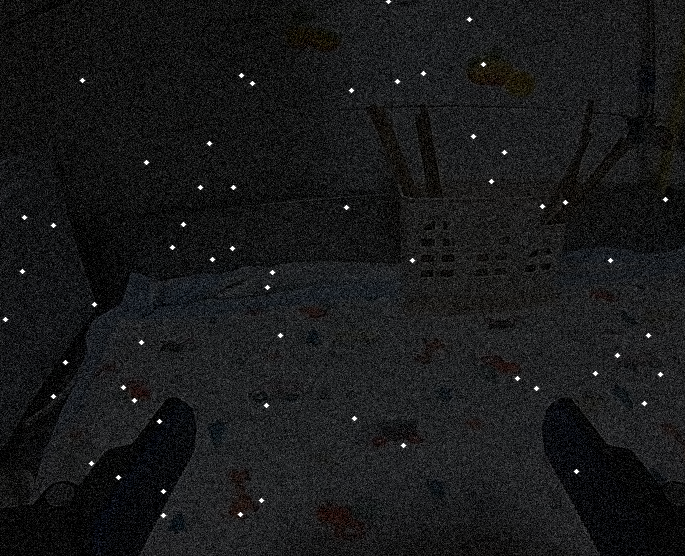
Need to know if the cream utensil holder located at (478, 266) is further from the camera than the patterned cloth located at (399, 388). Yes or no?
Yes
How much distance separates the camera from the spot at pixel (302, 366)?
43 cm
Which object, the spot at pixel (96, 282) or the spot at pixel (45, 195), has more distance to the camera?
The spot at pixel (96, 282)
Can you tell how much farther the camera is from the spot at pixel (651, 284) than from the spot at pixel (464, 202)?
8 cm
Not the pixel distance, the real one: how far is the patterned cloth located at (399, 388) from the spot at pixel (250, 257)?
28 cm
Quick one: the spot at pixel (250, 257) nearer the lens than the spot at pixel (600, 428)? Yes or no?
No
